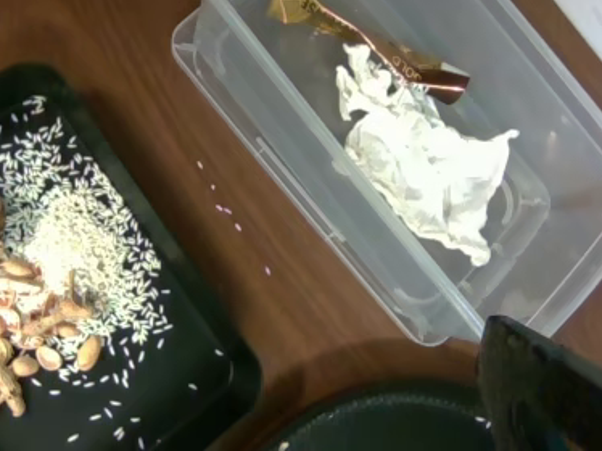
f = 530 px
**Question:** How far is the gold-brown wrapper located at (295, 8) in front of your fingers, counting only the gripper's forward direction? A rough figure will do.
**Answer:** Roughly 37 centimeters.

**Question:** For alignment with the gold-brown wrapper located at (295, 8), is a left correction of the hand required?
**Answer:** No

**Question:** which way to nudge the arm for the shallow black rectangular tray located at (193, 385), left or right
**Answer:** Left, no doubt.

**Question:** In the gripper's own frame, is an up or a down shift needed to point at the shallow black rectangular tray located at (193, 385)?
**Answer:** It's down in the gripper's frame.

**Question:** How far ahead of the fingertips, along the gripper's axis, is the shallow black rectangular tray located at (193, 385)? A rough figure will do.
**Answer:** Something like 18 centimeters.

